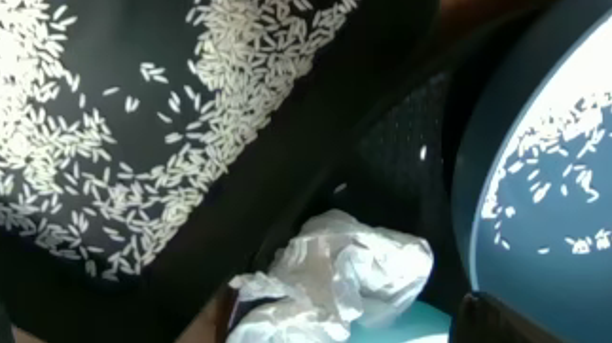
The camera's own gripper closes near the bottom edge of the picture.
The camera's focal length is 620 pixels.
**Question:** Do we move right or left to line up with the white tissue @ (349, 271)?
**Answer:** Right

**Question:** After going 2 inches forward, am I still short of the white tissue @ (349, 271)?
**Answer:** Yep

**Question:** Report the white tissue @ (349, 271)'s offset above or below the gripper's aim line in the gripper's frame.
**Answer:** Down: 3.5 inches

